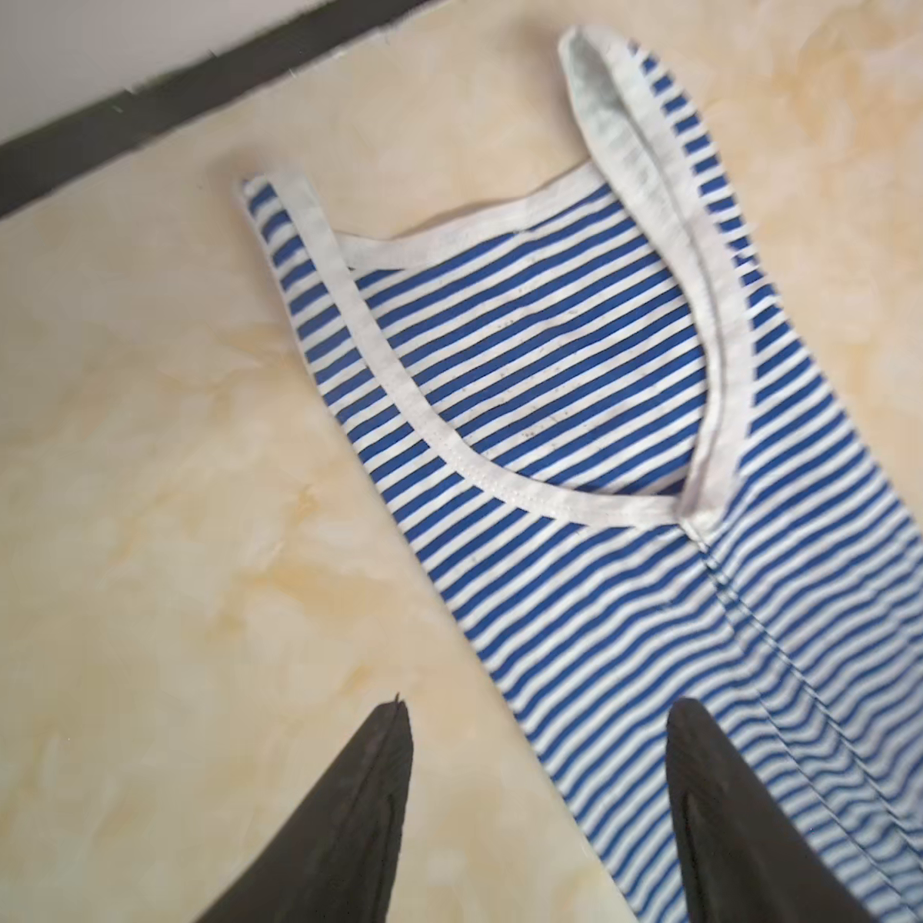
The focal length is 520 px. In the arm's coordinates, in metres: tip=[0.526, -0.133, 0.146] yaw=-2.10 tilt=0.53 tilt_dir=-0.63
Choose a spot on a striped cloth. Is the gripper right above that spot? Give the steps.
Striped cloth: at (548, 354)
Spot straight below the gripper: (509, 590)
Offset right in the image ≈ 0.018 m
Offset up in the image ≈ 0.100 m
Image right, in the arm's axes = (cos(yaw), sin(yaw)) = (cos(-2.10), sin(-2.10)) = (-0.505, -0.863)
Image up, in the arm's axes = (-sin(yaw), cos(yaw)) = (0.863, -0.505)
Move = offset right · image right + offset up · image up = 0.018 · (-0.505, -0.863) + 0.100 · (0.863, -0.505) = (0.077, -0.066) m
New position = tip + move = (0.526, -0.133) + (0.077, -0.066) = (0.603, -0.199) m
Length of the move = √(0.077² + (-0.066)²) = 0.101 m
Lined up (within 0.02 m)? 0.101 ≥ 0.02, so no
